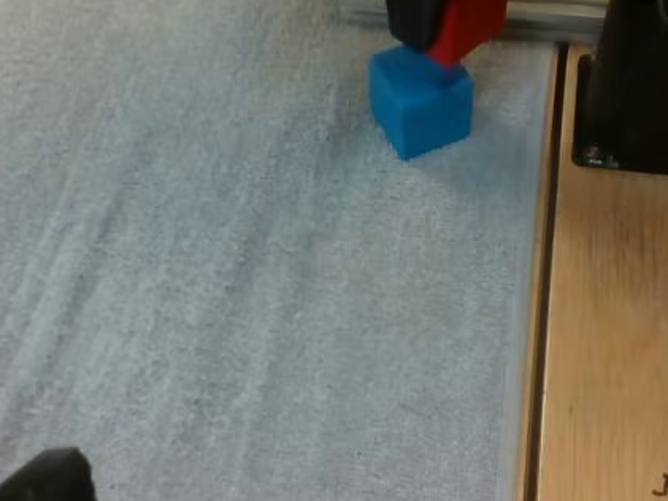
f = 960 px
1. Find a red cube and give the pixel.
(470, 5)
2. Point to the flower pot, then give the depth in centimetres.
This image doesn't seem to have a flower pot in it.
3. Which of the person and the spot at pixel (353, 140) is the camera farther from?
I can't tell, because I don't see any person.
4. the depth at the spot at pixel (267, 95)?
approx. 53.8cm
